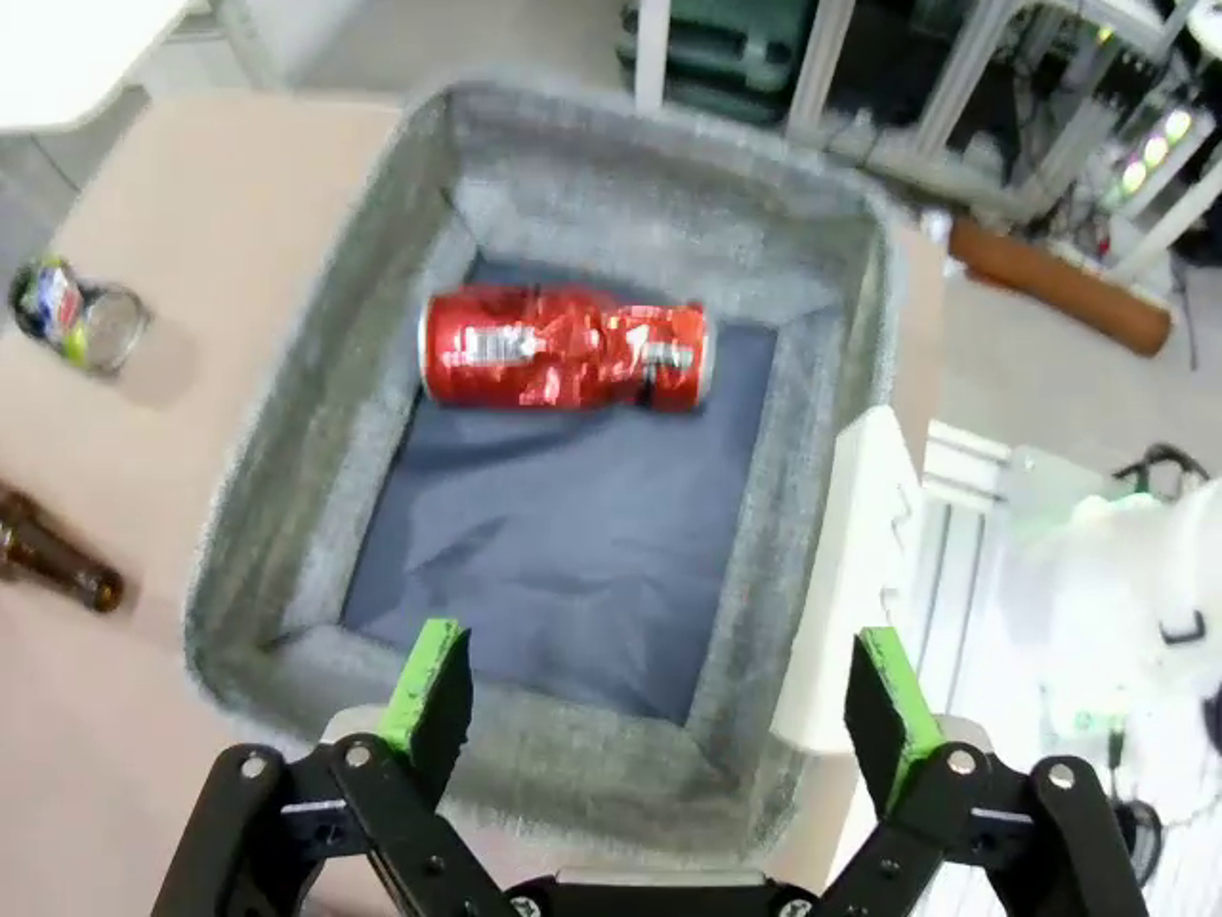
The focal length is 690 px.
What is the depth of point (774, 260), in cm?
33.8
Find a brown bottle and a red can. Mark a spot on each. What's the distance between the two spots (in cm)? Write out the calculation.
Brown bottle: at (54, 558), depth ≈ 27.4 cm
Red can: at (568, 350), depth ≈ 30.1 cm
Offset across the image ≈ 28.6 cm
Depth offset = 30.1 − 27.4 = 2.7 cm
Straight-line distance = √(offset across the image² + depth offset²) = √(28.6² + 2.7²) = 28.7 cm
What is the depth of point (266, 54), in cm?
71.9
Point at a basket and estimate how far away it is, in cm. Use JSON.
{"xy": [268, 516], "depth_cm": 24.9}
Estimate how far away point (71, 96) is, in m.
0.439
